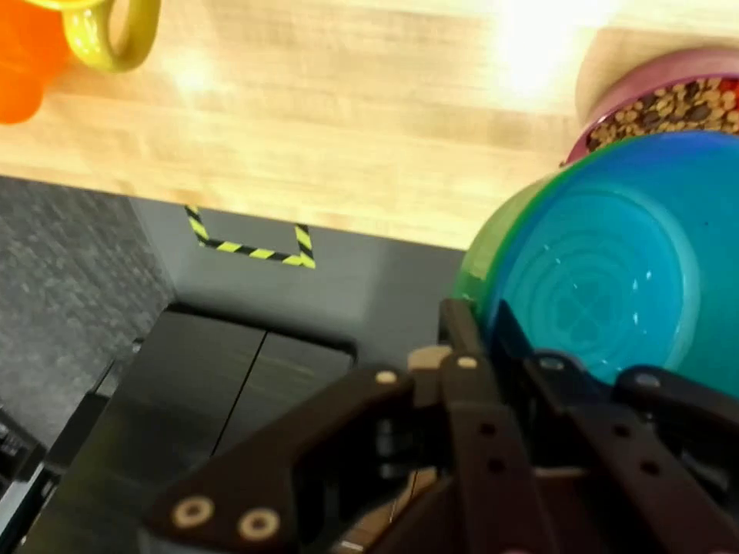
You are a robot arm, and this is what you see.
Q1. what is distance of the spot at (418, 508) to the camera
1: 9 cm
2: 16 cm
A1. 1

Q2. how far behind the spot at (99, 53), depth-wise, is the spot at (208, 326)?
1: 454 cm
2: 943 cm
3: 1960 cm
4: 218 cm
A2. 4

Q3. Tell me the distance between the camera and the spot at (175, 76).
1: 37 cm
2: 61 cm
3: 22 cm
A3. 1

